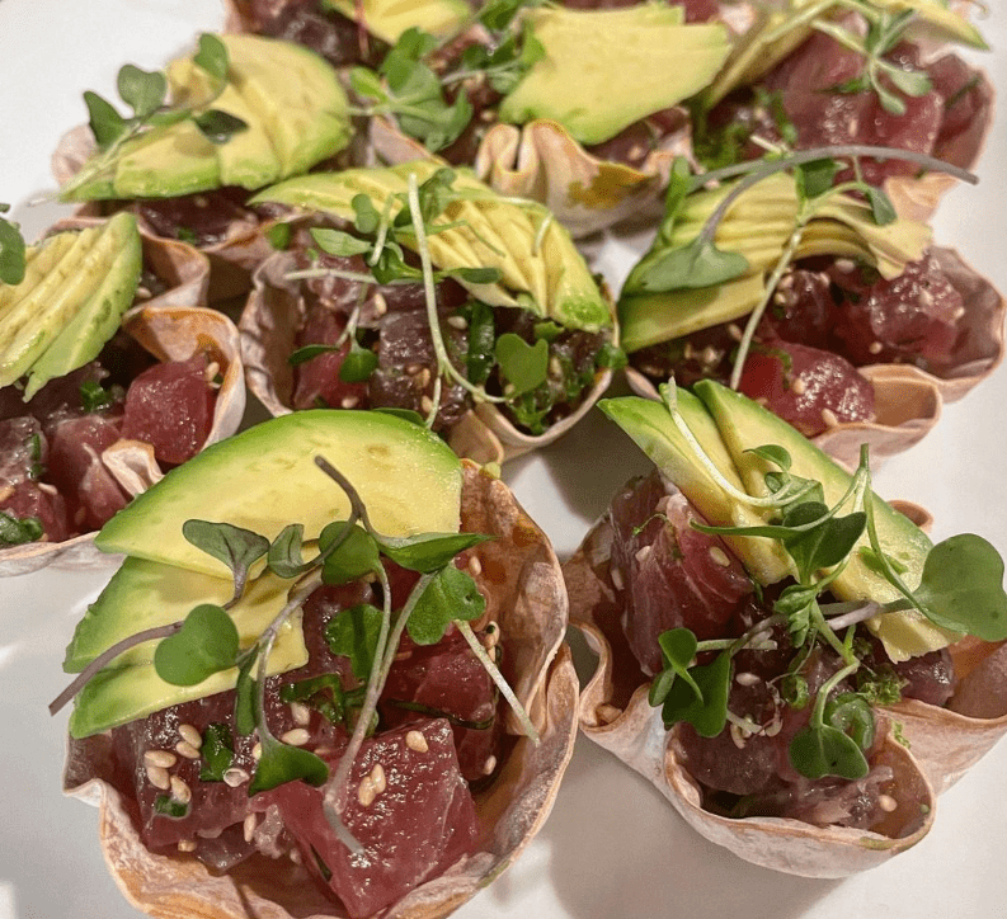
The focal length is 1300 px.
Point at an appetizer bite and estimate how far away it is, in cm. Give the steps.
Position in the image: (809, 302)
Edges: (649, 253), (1000, 359)
Span in pixels = sqrt((1000 - 649)**2 + (359 - 253)**2) = 367 px
True span ~ 5.8 cm
Depth = focal length * true span / span in pixels = 1300 * 5.8 / 367 = 20.5 cm
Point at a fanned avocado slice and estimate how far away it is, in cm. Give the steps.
Position in the image: (473, 239)
Edges: (274, 185), (607, 305)
Span in pixels = sqrt((607 - 274)**2 + (305 - 185)**2) = 354 px
True span ~ 5.4 cm
Depth = focal length * true span / span in pixels = 1300 * 5.4 / 354 = 19.8 cm
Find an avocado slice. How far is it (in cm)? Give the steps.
Position in the image: (293, 486)
Edges: (98, 535), (456, 458)
Span in pixels = sqrt((456 - 98)**2 + (535 - 458)**2) = 366 px
True span ~ 4.7 cm
Depth = focal length * true span / span in pixels = 1300 * 4.7 / 366 = 16.7 cm
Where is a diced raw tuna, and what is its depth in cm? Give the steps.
Position in the image: (170, 409)
Edges: (158, 461), (193, 354)
Span in pixels = sqrt((193 - 158)**2 + (461 - 354)**2) = 113 px
True span ~ 1.7 cm
Depth = focal length * true span / span in pixels = 1300 * 1.7 / 113 = 19.6 cm
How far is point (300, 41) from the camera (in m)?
0.24
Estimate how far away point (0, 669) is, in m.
0.20
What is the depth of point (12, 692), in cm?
19.6
